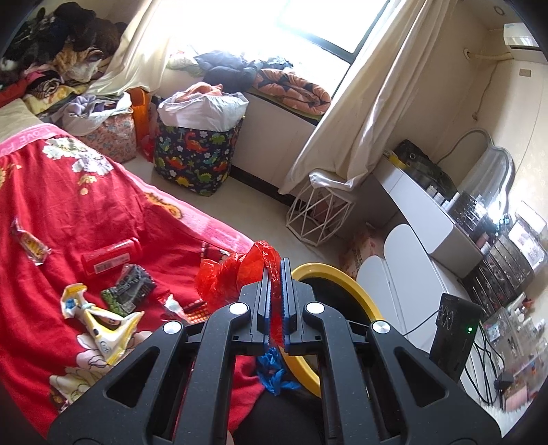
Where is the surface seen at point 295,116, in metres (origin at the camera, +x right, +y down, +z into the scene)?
(0.144, -0.680, 1.292)

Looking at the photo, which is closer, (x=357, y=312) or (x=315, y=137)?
(x=357, y=312)

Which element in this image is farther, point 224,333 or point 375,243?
point 375,243

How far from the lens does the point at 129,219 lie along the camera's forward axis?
27.8 centimetres

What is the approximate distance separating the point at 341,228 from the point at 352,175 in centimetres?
49.5

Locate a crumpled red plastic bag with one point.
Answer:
(236, 270)

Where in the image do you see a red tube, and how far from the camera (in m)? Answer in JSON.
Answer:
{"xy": [109, 257], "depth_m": 0.208}

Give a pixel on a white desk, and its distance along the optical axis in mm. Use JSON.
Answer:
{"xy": [428, 212], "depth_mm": 639}

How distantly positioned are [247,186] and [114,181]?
1295 mm

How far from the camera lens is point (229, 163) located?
4.313 feet

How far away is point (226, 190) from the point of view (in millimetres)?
1432

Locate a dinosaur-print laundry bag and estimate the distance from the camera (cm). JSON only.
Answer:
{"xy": [195, 151], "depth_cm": 104.2}

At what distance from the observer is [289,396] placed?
20.7 cm

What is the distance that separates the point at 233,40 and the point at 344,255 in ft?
6.507

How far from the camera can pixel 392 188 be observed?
96.3 centimetres

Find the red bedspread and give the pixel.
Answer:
(51,205)

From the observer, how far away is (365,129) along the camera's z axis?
1041 millimetres

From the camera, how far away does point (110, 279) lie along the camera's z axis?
204mm

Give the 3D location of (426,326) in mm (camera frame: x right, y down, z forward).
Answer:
(435, 308, 421)

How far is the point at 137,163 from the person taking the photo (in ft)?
3.925

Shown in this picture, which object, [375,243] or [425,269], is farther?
[375,243]

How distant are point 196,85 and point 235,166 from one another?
2.282 feet

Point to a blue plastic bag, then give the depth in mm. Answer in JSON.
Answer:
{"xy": [274, 373], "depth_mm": 229}
